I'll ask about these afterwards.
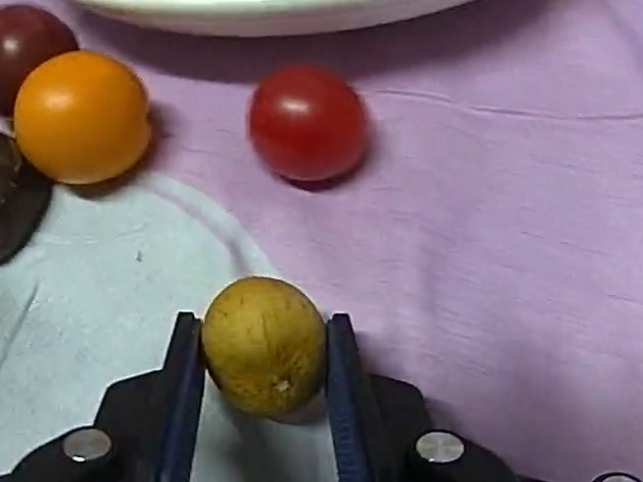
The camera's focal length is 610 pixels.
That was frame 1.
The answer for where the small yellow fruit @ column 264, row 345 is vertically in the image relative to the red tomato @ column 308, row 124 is down.
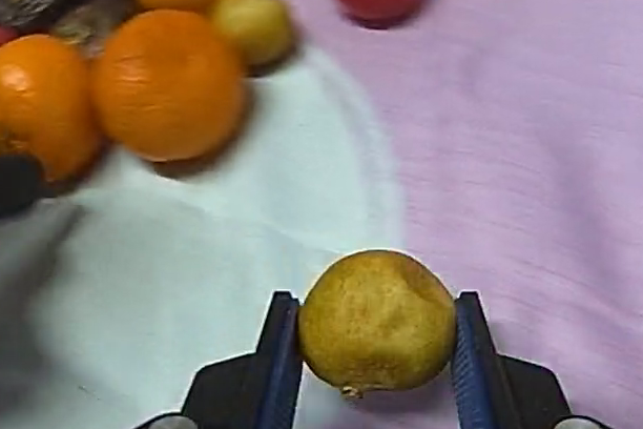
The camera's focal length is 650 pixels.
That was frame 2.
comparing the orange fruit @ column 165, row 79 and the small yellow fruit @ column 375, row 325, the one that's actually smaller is the small yellow fruit.
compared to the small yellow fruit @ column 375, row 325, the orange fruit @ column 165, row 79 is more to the left in this shot.
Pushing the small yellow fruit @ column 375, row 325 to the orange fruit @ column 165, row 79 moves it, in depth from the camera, farther
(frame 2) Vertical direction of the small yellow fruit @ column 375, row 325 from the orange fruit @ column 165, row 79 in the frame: down
